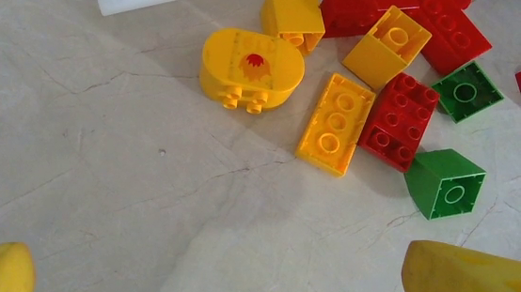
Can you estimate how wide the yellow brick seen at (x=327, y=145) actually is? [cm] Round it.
3
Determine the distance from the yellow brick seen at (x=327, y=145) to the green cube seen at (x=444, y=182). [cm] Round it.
7
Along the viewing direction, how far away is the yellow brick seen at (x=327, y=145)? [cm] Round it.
23
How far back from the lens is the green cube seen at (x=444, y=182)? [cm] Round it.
22
